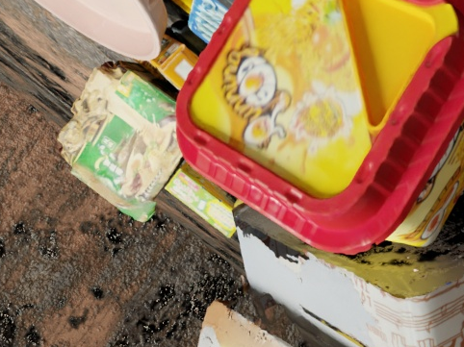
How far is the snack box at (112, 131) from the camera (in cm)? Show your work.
Edge pixels: (154, 75), (91, 188)
Real size ≈ 12.3 cm
Size in pixels = √((154 − 91)² + (188 − 75)²) = 129 px
Focal length ≈ 880 px
Distance = focal length × real size / size in pixels = 880 × 12.3 / 129 = 83.9 cm
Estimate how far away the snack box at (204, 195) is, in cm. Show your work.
Edge pixels: (169, 179), (235, 230)
Real size ≈ 9.3 cm
Size in pixels = √((235 − 169)² + (230 − 179)²) = 83 px
Distance = focal length × real size / size in pixels = 880 × 9.3 / 83 = 98.6 cm
